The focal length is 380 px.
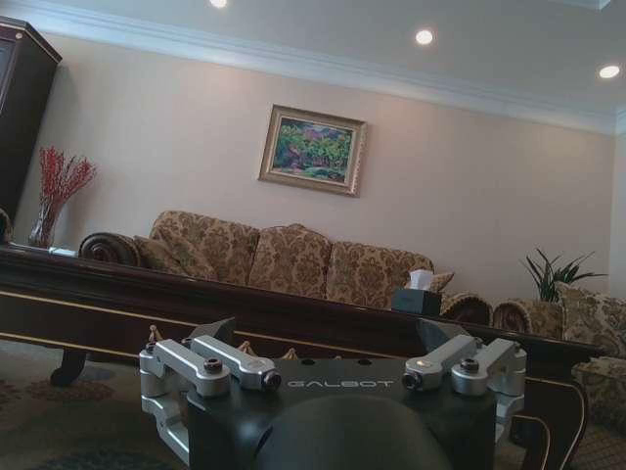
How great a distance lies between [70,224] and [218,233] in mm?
1196

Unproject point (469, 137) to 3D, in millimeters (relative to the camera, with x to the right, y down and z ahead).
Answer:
(1327, -827, 3146)

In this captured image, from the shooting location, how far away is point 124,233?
9.335 ft

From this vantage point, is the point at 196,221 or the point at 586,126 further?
the point at 586,126

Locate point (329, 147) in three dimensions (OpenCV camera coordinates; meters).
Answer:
(0.163, -0.720, 3.057)

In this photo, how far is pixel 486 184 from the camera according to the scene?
309.1 cm

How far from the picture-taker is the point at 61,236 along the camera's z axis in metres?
2.829

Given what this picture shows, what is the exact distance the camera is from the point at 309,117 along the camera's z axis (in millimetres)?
3076

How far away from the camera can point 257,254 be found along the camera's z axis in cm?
263.9

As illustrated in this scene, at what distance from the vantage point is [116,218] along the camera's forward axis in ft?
9.445

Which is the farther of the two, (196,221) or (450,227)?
(450,227)

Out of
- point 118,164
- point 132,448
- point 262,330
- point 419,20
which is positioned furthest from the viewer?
point 118,164

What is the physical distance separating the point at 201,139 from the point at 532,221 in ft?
8.967

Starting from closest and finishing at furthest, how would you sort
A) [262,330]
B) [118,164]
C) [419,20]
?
[262,330], [419,20], [118,164]

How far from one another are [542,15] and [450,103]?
891 mm

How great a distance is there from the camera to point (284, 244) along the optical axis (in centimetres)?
265.2

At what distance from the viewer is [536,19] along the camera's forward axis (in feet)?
7.957

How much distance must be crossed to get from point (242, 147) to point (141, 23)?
1.319 m

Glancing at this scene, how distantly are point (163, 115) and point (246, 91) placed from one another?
2.261 ft

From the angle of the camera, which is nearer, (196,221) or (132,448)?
(132,448)

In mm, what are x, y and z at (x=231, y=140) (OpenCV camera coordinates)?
(-614, -769, 3026)

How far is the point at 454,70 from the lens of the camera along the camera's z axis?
120.76 inches

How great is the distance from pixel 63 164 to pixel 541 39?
348.8cm
